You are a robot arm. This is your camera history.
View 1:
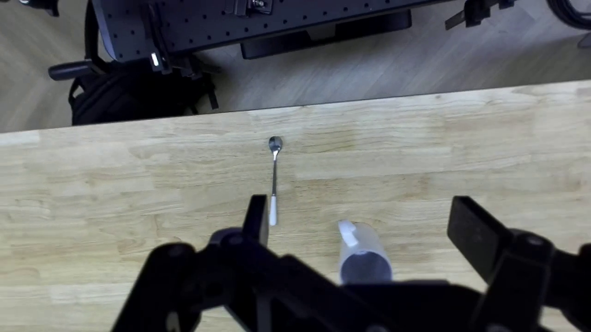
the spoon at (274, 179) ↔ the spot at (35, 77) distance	131 centimetres
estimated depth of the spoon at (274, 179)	64 centimetres
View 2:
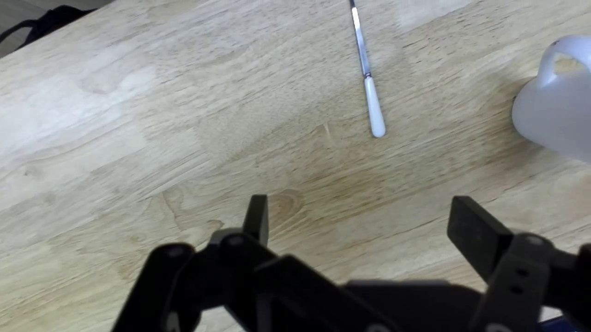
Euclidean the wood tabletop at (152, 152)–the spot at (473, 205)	32 centimetres
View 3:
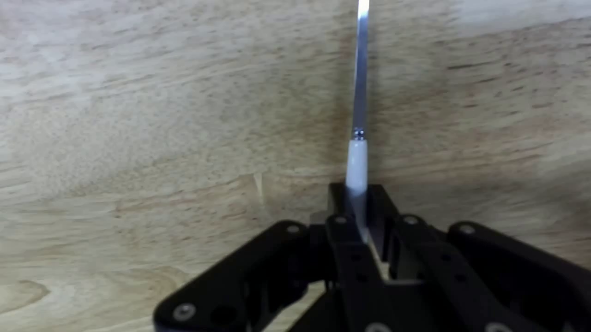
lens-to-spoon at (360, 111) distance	16 centimetres
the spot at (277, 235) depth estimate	12 centimetres
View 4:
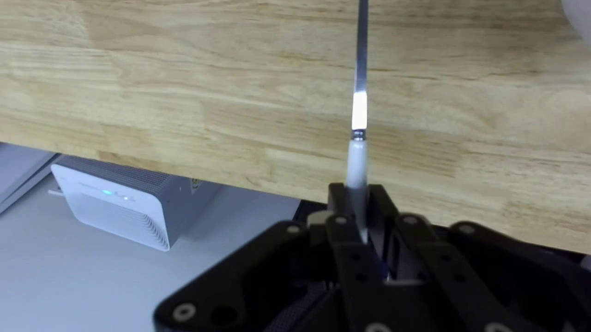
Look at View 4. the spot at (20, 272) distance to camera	96 centimetres
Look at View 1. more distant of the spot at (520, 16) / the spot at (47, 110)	the spot at (47, 110)
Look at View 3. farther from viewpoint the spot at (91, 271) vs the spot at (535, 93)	the spot at (91, 271)
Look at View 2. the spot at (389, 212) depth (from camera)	38 centimetres
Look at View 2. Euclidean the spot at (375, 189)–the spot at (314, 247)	10 centimetres
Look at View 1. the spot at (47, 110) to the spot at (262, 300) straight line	168 centimetres
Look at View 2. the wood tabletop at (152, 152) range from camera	37 centimetres
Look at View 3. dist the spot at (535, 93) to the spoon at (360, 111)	8 centimetres
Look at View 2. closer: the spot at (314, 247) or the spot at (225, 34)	the spot at (225, 34)
